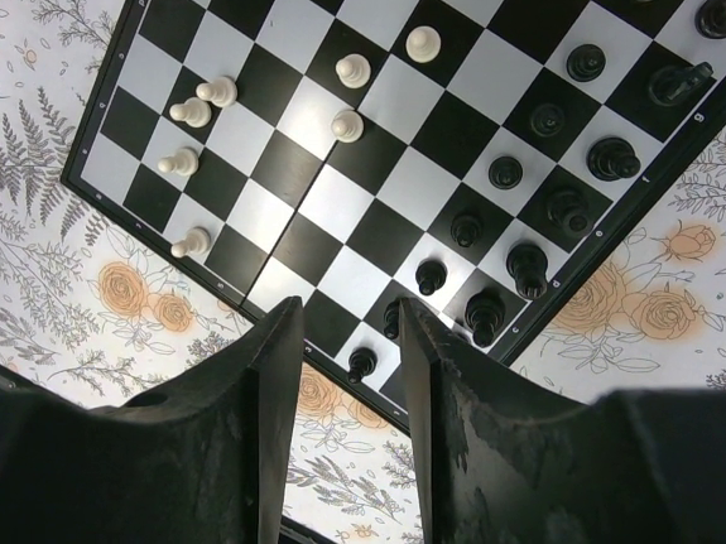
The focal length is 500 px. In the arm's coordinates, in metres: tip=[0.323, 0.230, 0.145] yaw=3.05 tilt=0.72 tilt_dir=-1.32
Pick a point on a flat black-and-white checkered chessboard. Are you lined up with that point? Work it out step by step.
Flat black-and-white checkered chessboard: at (311, 205)
Going straight down, the gripper lands at: (412, 239)
Error right in the picture ≈ -0.055 m
Error up in the picture ≈ 0.017 m
Picture right, in the arm's axes = (cos(yaw), sin(yaw)) = (cos(3.05), sin(3.05)) = (-0.996, 0.091)
Picture up, in the arm's axes = (-sin(yaw), cos(yaw)) = (-0.091, -0.996)
Move = error right · picture right + error up · picture up = -0.055 · (-0.996, 0.091) + 0.017 · (-0.091, -0.996) = (0.053, -0.022) m
Target = tip + move = (0.323, 0.230) + (0.053, -0.022) = (0.376, 0.208) m
Distance to move = √(0.053² + (-0.022)²) = 0.057 m
Lined up (within 0.02 m)? 0.057 ≥ 0.02, so no
